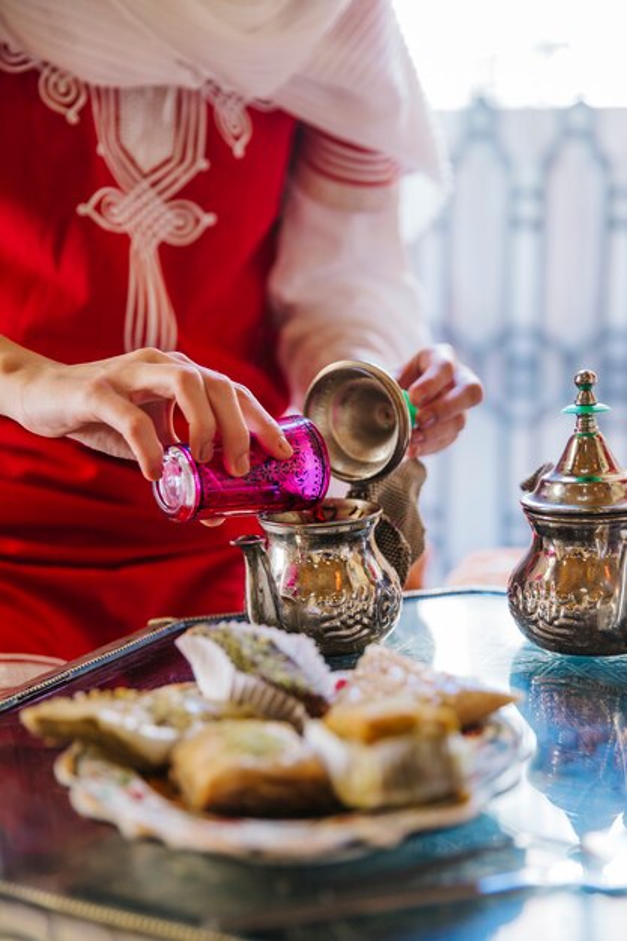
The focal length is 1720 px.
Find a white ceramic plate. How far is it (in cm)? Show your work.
Location: (286, 836)
Opposite edges: (83, 813), (516, 777)
Apparent size = √((516 − 83)² + (813 − 777)²) = 434 px
Physical size ≈ 16.9 cm
Depth = focal length × physical size ÷ apparent size = 1720 × 16.9 ÷ 434 = 67.0 cm
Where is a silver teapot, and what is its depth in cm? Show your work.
Location: (337, 531)
Opposite edges: (319, 648), (367, 363)
Apparent size = √((367 − 319)² + (648 − 363)²) = 289 px
Physical size ≈ 15.5 cm
Depth = focal length × physical size ÷ apparent size = 1720 × 15.5 ÷ 289 = 92.2 cm
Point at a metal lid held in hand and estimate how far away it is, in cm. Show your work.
Location: (360, 418)
Opposite edges: (339, 363), (382, 475)
Apparent size = √((382 − 339)² + (475 − 363)²) = 120 px
Physical size ≈ 7.3 cm
Depth = focal length × physical size ÷ apparent size = 1720 × 7.3 ÷ 120 = 104.6 cm
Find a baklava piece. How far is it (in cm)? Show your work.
Location: (250, 771)
Opposite edges: (172, 759), (328, 780)
Apparent size = √((328 − 172)² + (780 − 759)²) = 157 px
Physical size ≈ 6.2 cm
Depth = focal length × physical size ÷ apparent size = 1720 × 6.2 ÷ 157 = 67.9 cm
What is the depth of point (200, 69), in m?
1.125
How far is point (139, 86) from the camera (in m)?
1.111
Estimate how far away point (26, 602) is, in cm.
107.8
